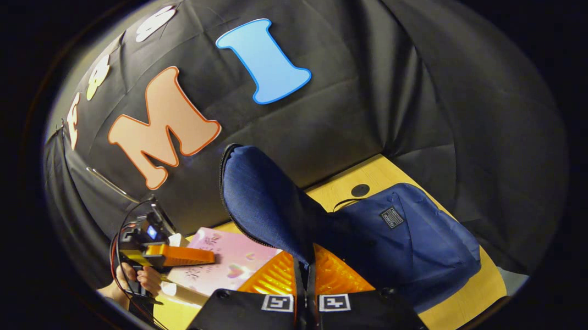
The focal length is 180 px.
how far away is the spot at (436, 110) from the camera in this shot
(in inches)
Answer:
about 16.8 inches
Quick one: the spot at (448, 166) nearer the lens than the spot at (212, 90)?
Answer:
no
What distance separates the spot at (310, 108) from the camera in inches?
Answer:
about 17.3 inches
